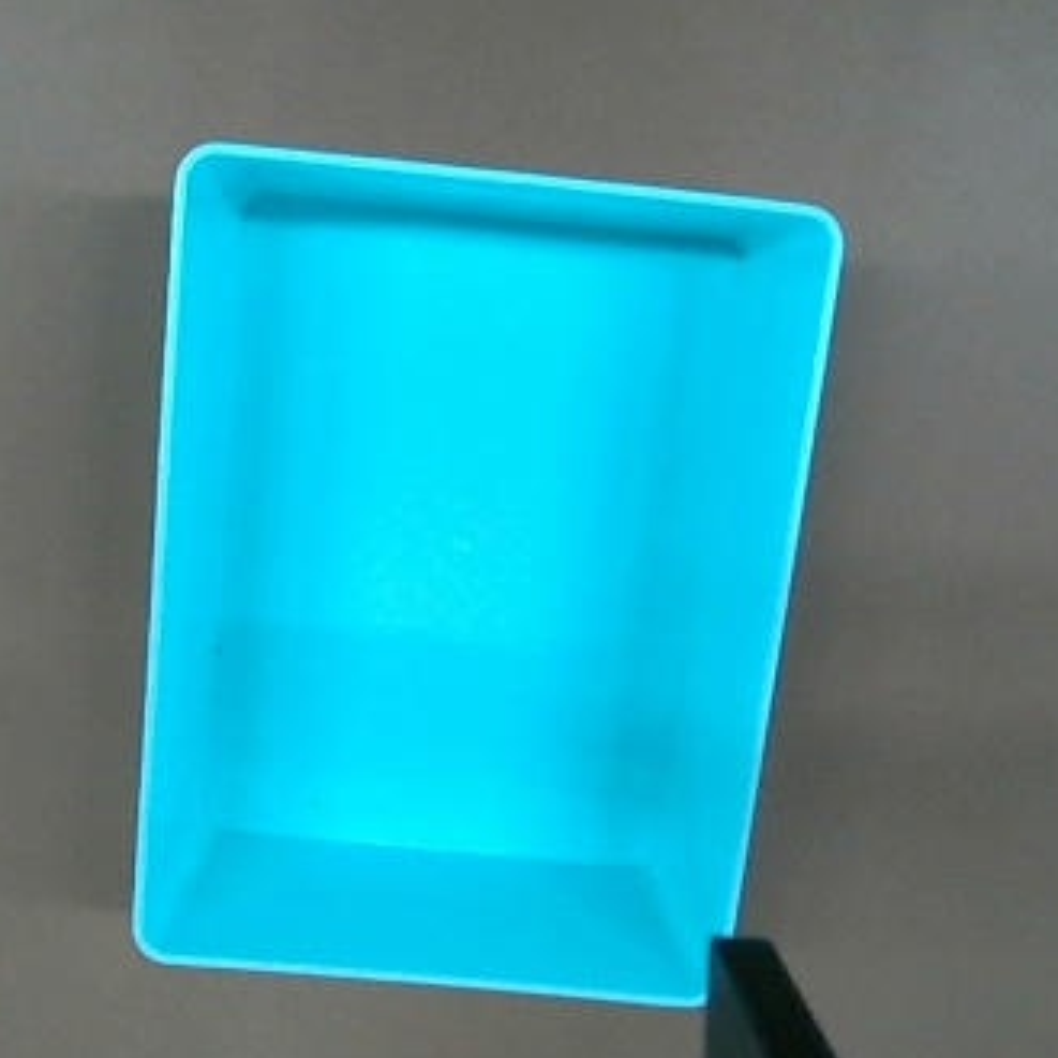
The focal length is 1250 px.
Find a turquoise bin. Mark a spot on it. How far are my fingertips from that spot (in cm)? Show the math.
Where the fingertips would meet: at (353, 963), depth ≈ 16.4 cm
Turquoise bin: at (487, 416), depth ≈ 55.3 cm
Ahead = object depth − fingertip depth = 55.3 − 16.4 = 38.9 cm
Right of the fingertips ≈ 3.4 cm
Down from the fingertips ≈ -10.1 cm
Total distance = √(ahead² + right² + down²) = √(38.9² + 3.4² + (-10.1)²) = 40.3 cm
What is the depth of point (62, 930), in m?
0.601
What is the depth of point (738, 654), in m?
0.502
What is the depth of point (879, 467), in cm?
56.0
